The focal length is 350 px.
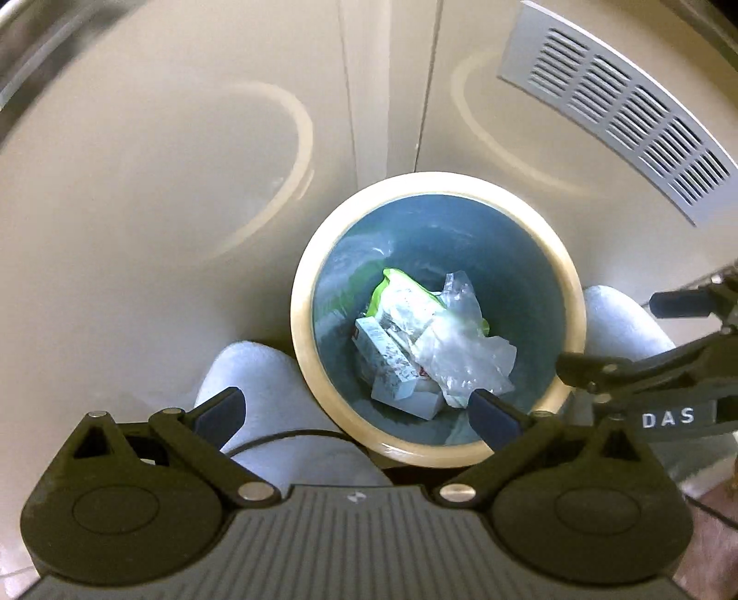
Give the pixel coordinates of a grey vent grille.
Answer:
(623, 106)

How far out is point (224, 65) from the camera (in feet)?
0.47

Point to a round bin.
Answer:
(300, 323)

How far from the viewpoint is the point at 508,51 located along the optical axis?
7.60 inches

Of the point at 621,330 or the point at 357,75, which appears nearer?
the point at 357,75

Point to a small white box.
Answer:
(383,356)

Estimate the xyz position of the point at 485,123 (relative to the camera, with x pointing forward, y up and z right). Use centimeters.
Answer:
(28.0, 17.8, 12.4)

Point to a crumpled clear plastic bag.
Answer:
[466,356]

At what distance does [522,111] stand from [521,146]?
0.04 meters

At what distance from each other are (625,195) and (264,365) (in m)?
0.38

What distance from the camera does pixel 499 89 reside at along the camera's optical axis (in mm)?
235

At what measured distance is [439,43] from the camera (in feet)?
0.73

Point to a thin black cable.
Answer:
(306, 432)

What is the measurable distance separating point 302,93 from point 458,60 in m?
0.14

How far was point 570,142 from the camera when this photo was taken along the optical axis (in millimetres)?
234

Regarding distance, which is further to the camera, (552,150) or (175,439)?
(552,150)

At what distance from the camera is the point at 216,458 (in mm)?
71

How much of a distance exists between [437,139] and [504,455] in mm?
351

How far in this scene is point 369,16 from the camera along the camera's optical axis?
0.20 metres

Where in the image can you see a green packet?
(392, 286)

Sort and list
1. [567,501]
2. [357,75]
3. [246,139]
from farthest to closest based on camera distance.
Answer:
[357,75] > [246,139] > [567,501]

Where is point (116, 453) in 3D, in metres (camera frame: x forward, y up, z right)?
(0.062, -0.034, -0.057)

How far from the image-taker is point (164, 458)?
81 mm
